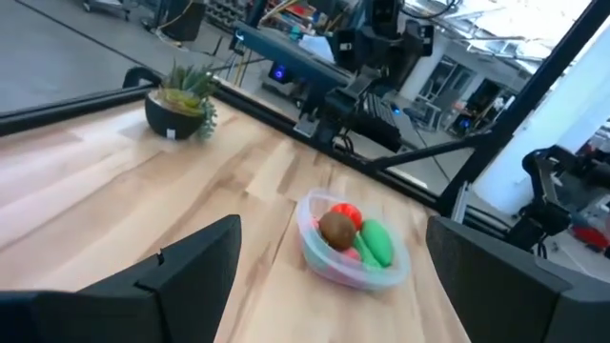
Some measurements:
Of pixel (0, 232) and pixel (19, 64), the camera is farther from pixel (19, 64).
Ranking pixel (274, 289) and pixel (180, 74) by depth, the farther comes out as pixel (180, 74).
Pixel (215, 213) is at a depth of 42.8 cm.
The camera depth at pixel (518, 318) is 6.7 cm.
Between pixel (173, 48) and pixel (274, 289), the distance is 410.8 cm.
Pixel (173, 48) sits 375.3 cm from the camera.
